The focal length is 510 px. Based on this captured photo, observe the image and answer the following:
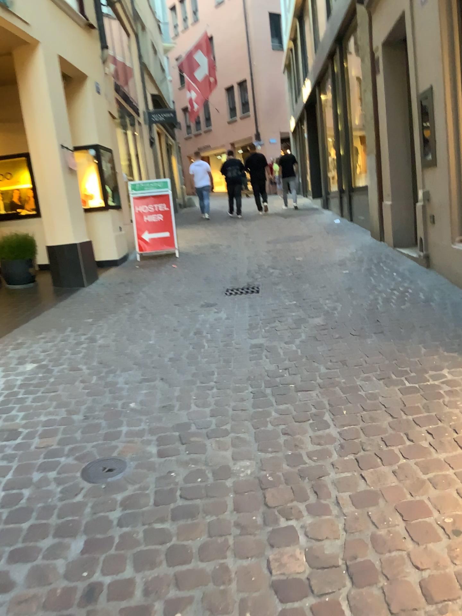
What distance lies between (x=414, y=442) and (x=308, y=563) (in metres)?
0.75

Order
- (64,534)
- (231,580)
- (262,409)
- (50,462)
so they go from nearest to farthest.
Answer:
(231,580) → (64,534) → (50,462) → (262,409)

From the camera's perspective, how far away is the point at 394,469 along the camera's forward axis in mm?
1923

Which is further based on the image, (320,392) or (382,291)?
(382,291)

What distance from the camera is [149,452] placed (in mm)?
2279

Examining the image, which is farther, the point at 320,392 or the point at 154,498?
the point at 320,392

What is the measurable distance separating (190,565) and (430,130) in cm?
396

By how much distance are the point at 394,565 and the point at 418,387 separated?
117 centimetres

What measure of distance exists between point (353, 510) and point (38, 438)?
1547mm

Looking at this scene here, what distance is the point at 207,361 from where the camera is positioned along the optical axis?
131 inches

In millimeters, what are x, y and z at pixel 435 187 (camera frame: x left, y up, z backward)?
(-1762, 973, -4387)

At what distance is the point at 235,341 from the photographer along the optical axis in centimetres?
363

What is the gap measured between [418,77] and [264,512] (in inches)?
156

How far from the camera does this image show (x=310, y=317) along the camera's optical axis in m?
3.93

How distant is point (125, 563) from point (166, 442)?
0.75 m

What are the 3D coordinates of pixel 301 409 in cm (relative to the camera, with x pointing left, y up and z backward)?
(-35, -53, -253)

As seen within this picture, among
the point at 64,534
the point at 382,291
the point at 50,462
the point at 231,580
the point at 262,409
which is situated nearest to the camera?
the point at 231,580

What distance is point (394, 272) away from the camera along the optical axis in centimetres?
496

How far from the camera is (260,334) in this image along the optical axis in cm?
372

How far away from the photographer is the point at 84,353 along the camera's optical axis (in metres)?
3.67

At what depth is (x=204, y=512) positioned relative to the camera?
1844 millimetres

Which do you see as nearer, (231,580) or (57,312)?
(231,580)

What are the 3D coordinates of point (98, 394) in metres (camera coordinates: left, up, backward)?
(0.76, -0.54, -2.95)
